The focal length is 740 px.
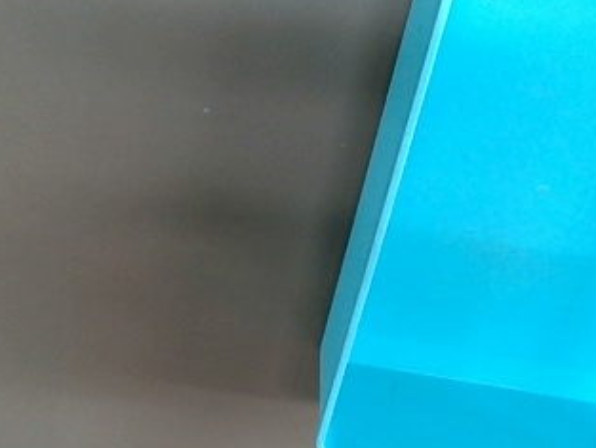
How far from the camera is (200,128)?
462 mm

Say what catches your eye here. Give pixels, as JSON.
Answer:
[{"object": "turquoise bin", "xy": [393, 208]}]

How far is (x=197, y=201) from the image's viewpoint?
0.480 meters

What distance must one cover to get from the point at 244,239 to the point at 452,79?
0.536 feet

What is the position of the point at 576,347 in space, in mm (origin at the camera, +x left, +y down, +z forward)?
(-193, 87, 538)

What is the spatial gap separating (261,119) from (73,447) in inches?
11.75

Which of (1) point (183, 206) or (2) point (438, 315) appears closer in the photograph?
(1) point (183, 206)

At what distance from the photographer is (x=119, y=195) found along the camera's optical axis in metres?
0.476

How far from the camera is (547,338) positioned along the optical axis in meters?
0.534

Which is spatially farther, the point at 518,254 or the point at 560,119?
the point at 518,254

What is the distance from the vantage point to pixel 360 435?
1.525 ft

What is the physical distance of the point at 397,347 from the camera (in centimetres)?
53.1

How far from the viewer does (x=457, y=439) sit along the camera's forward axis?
1.587 feet

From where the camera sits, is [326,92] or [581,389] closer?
[326,92]

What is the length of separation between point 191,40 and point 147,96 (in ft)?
0.142

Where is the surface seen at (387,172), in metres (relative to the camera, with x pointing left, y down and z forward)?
(-0.047, -0.027, 0.407)

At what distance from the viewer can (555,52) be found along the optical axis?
0.457m

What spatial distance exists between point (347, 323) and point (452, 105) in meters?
0.148
